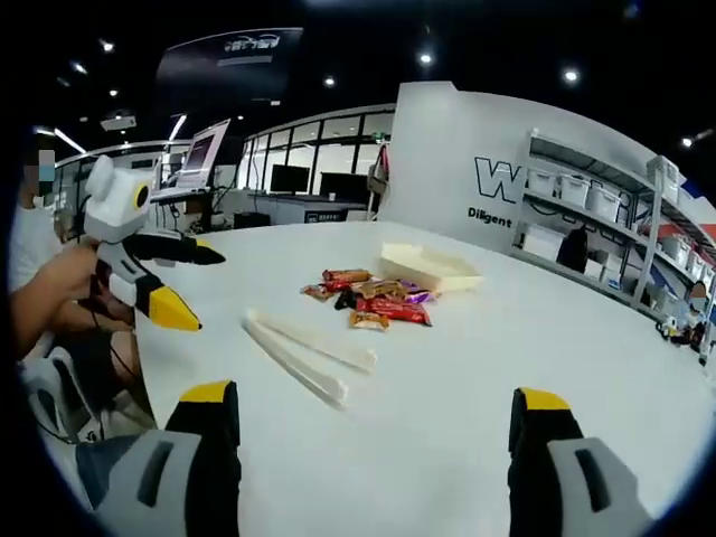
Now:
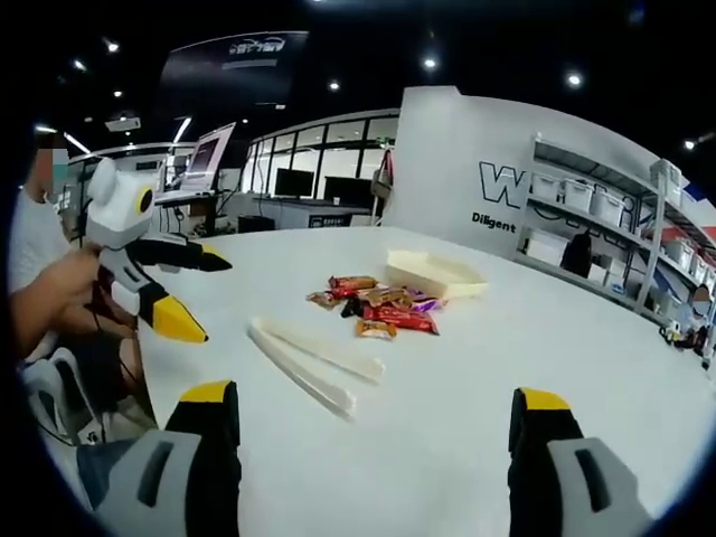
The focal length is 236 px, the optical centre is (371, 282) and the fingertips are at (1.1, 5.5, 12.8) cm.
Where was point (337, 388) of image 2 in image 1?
[331, 378]
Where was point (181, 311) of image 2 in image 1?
[176, 300]
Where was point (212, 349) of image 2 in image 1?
[207, 339]
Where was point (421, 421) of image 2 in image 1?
[414, 412]
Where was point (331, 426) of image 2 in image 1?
[327, 421]
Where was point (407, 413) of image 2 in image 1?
[401, 404]
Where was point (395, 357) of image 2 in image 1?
[388, 348]
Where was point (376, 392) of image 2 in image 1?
[369, 382]
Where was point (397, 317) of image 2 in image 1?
[390, 308]
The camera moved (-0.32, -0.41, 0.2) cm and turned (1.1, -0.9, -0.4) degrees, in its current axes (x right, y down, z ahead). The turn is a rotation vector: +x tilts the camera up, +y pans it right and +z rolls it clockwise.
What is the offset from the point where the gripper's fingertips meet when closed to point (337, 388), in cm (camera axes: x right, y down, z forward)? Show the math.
In image 1: (331, 378)
Lens distortion: small
With the camera's turn undone = (331, 378) rotated by (-1.1, 0.9, 0.4) degrees = (334, 383)
Parallax in y = 383 - 388 = -5 px, too small to triangulate
Depth by eye ≈ 17.2 cm
Right of the camera ≈ -2.7 cm
Down from the camera ≈ 8.4 cm
From the fingertips = (right, down, depth) - fingertips = (-2.7, 8.4, 17.2) - (1.1, 5.5, 12.8) = (-3.8, 2.9, 4.4) cm
If I closed now, would that point be between the fingertips? no
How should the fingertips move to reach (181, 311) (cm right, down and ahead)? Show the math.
In image 1: (176, 300)
Lens distortion: too large to triangulate
Depth by eye ≈ 13.4 cm
Right of the camera ≈ -14.2 cm
Down from the camera ≈ 2.2 cm
From the fingertips = (right, down, depth) - fingertips = (-14.2, 2.2, 13.4) - (1.1, 5.5, 12.8) = (-15.3, -3.3, 0.6) cm
If I closed now, would that point be between the fingertips? no
